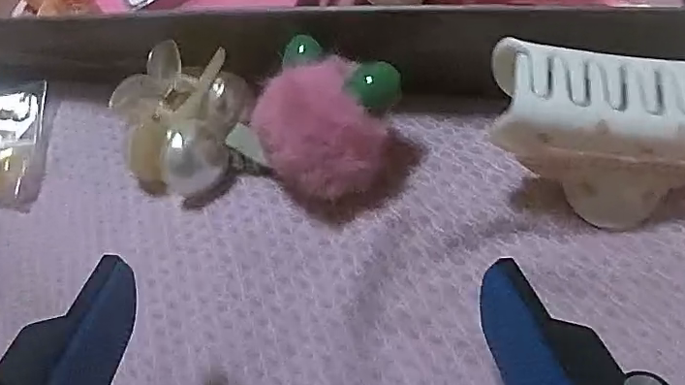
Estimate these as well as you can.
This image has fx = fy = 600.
Question: If this image were split down the middle into two tiles, which tile would hold the pearl clip @ 178,121, left or right?
Answer: left

Question: Approaching the pink fuzzy clip @ 328,136 to sweep it over to the pearl clip @ 178,121: come at it from the left or right, in camera terms?
Answer: right

